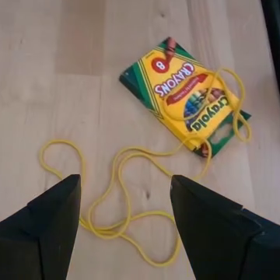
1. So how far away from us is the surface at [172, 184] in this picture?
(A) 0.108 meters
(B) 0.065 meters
A
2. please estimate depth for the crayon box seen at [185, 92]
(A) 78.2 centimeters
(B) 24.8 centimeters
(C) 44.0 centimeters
B
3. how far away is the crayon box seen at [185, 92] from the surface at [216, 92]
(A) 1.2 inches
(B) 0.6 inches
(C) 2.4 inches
A
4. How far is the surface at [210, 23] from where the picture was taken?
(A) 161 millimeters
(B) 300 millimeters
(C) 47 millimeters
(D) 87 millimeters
B
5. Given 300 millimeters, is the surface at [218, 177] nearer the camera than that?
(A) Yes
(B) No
A
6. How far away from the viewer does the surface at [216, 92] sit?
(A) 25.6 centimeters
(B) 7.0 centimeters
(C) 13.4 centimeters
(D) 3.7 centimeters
A
